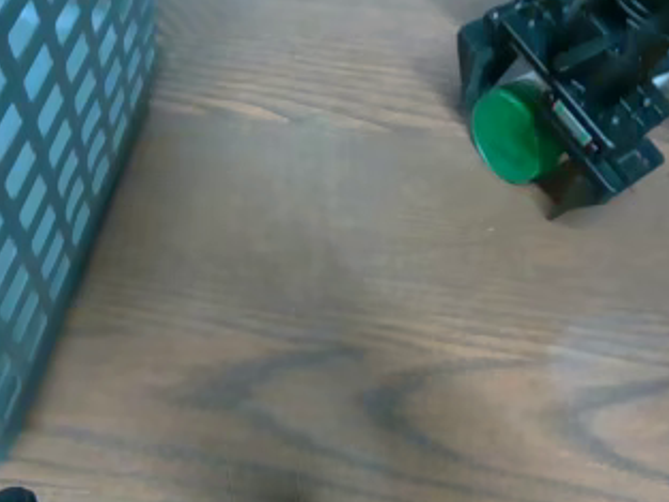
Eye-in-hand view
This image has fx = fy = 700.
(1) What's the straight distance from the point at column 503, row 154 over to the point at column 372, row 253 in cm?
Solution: About 11.4 centimetres
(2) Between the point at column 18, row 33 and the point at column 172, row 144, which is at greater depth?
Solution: The point at column 172, row 144
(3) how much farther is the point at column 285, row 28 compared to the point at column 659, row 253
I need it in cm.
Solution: About 10.2 centimetres
